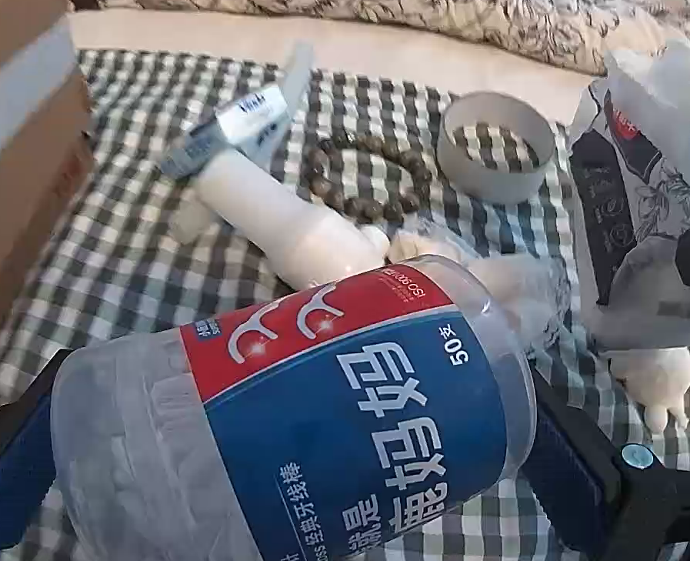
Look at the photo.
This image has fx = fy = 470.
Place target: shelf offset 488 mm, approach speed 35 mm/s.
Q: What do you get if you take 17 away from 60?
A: Taking 17 away from 60 leaves 43.
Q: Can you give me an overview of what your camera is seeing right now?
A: A clear plastic container with a red and blue label is held between dark gripper fingers in front of the camera. Behind it, a black and white checked cloth has a beaded bracelet, a grey ring-shaped object, a pale bottle-like item and a small blue and white pack on it. There is brown cardboard on the left and a white printed bag on the right.
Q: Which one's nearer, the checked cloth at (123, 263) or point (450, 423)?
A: point (450, 423)
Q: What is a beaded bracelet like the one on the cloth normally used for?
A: It is normally worn around the wrist as an accessory.
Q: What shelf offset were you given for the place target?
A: The shelf offset given is 488 mm.
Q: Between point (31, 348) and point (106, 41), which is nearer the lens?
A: Should be point (31, 348).
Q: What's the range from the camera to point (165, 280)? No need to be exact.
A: 9 in, roughly.
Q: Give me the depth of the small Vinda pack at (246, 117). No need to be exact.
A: Its depth is about 9 in.
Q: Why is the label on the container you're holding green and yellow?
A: The label is actually mostly blue and red, not green and yellow.
